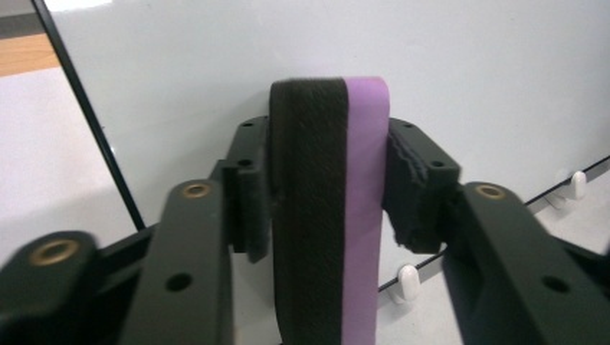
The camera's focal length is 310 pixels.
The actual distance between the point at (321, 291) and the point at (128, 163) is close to 8.1 centimeters.
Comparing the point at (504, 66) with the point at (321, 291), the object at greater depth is the point at (504, 66).
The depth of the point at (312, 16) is 12.4 centimeters.
